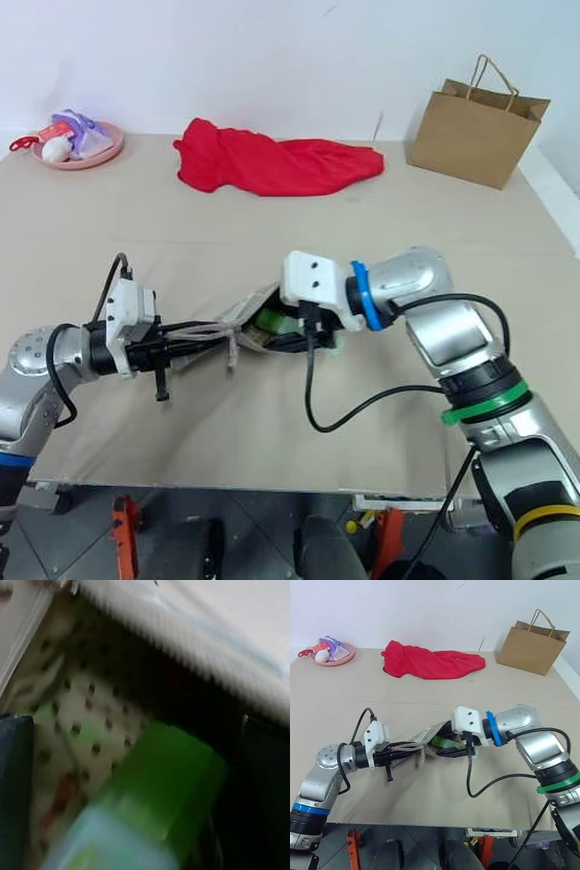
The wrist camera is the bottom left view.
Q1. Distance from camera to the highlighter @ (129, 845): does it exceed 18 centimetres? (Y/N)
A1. N.

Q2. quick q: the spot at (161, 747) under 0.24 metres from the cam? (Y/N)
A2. Y.

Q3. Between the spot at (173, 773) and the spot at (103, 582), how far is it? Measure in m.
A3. The distance of the spot at (103, 582) from the spot at (173, 773) is about 0.05 metres.

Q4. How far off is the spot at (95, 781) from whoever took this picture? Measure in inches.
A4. The spot at (95, 781) sits 4 inches from the camera.

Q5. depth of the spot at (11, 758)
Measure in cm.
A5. From where the picture was taken, the spot at (11, 758) is about 8 centimetres away.

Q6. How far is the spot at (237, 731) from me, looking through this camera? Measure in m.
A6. The spot at (237, 731) lies at roughly 0.11 metres from the camera.

